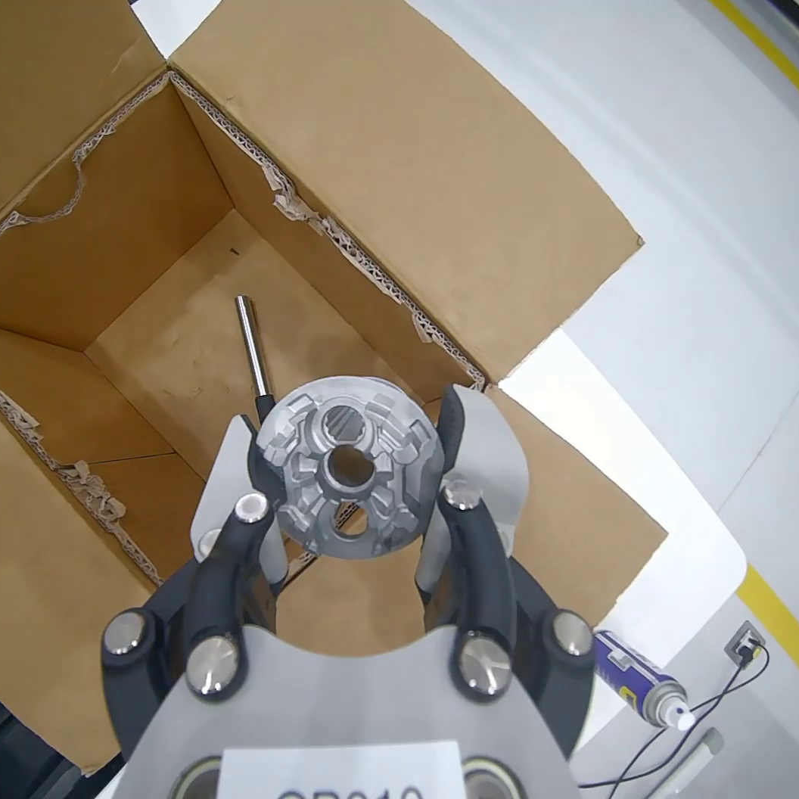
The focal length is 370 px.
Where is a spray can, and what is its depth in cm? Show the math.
Position in the image: (638, 681)
Endpoints: (624, 701), (655, 665)
Size in pixels = sqrt((655 - 624)^2 + (701 - 665)^2) = 48 px
Real size ≈ 4.2 cm
Depth = focal length * real size / size in pixels = 370 * 4.2 / 48 = 32.4 cm
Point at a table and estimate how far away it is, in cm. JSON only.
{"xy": [674, 474], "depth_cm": 38.3}
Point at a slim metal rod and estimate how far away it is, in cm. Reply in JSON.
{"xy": [250, 345], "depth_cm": 35.5}
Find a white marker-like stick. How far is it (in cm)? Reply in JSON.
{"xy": [697, 761], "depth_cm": 90.8}
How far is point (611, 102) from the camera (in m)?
1.069
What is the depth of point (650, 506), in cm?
38.0
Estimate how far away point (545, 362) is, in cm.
38.3
